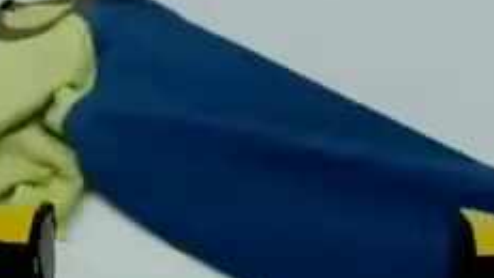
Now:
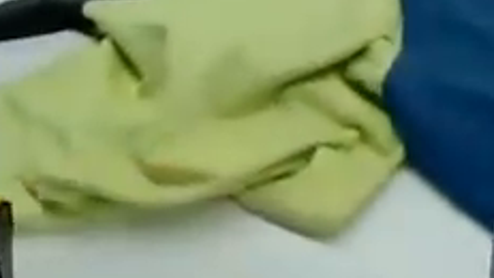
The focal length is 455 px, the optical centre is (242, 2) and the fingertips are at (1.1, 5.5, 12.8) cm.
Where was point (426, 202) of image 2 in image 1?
[109, 218]
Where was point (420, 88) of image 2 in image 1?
[89, 123]
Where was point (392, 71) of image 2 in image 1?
[72, 112]
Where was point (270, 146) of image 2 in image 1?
out of view
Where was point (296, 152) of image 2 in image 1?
[2, 192]
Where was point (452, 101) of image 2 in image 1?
[111, 129]
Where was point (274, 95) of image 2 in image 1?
out of view
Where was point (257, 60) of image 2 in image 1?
out of view
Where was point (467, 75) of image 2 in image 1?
[134, 104]
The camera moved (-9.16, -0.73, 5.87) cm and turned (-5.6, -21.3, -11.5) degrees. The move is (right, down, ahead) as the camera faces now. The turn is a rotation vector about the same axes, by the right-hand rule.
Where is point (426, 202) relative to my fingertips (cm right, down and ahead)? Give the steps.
Same point in image 1: (109, 218)
Lens distortion: too large to triangulate
Estimated depth ≈ 18.1 cm
Right of the camera ≈ 8.4 cm
Down from the camera ≈ 9.1 cm
From the fingertips = (right, down, depth) − fingertips = (8.4, 9.1, 18.1) − (1.1, 5.5, 12.8) = (7.3, 3.6, 5.3) cm
Between the fingers? no
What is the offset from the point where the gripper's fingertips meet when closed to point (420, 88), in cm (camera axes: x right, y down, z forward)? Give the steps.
Same point in image 1: (89, 123)
Lens distortion: too large to triangulate
Estimated depth ≈ 22.2 cm
Right of the camera ≈ 9.3 cm
Down from the camera ≈ 4.5 cm
From the fingertips = (right, down, depth) − fingertips = (9.3, 4.5, 22.2) − (1.1, 5.5, 12.8) = (8.2, -1.0, 9.4) cm
Between the fingers? no
